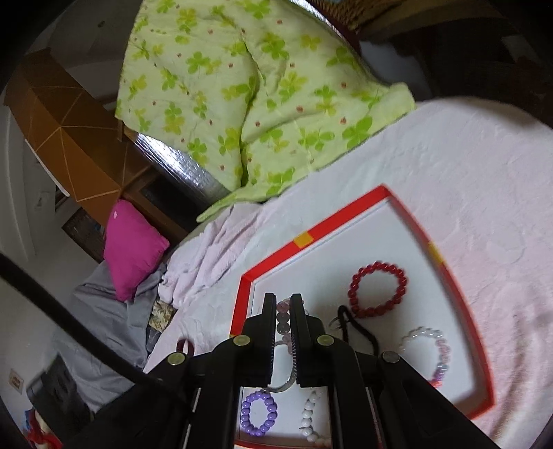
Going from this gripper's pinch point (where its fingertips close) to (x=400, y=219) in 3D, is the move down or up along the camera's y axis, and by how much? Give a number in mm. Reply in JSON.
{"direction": "up", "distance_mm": 65}

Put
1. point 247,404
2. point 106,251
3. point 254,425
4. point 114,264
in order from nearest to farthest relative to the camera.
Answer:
point 254,425, point 247,404, point 114,264, point 106,251

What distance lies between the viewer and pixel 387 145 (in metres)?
0.348

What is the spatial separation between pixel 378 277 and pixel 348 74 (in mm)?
659

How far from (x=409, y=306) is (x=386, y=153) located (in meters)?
0.297

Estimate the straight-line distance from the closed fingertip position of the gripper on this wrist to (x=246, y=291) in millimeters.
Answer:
224

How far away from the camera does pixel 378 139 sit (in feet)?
1.272

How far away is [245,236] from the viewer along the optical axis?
53.4 centimetres

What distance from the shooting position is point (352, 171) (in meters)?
0.380

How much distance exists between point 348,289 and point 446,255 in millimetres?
113

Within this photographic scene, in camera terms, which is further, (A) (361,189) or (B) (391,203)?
(A) (361,189)

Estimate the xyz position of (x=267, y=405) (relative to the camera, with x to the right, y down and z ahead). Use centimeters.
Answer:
(-1.4, 17.7, 18.2)

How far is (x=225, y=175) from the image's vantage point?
785 mm

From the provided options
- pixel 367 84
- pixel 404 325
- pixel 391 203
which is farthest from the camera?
pixel 367 84

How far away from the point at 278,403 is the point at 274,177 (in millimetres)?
580

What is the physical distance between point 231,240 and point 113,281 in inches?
27.08

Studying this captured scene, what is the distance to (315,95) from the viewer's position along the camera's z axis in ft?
1.735

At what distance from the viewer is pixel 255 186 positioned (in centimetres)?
65.1

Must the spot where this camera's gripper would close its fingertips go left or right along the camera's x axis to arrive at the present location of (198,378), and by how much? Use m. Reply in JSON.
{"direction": "left", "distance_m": 0.030}

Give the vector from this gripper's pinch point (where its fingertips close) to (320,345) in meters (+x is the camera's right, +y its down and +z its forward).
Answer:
(0.015, 0.003, -0.054)

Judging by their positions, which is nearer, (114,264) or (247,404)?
(247,404)

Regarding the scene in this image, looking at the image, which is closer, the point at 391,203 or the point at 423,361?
the point at 423,361

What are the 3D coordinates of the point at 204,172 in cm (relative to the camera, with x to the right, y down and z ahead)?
(-35.3, -33.0, 90.5)

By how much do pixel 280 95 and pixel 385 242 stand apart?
2.097ft

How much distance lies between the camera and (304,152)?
57.5cm

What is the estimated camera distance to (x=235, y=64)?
531mm

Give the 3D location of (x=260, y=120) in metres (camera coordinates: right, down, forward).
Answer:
(-0.067, -0.419, 0.632)
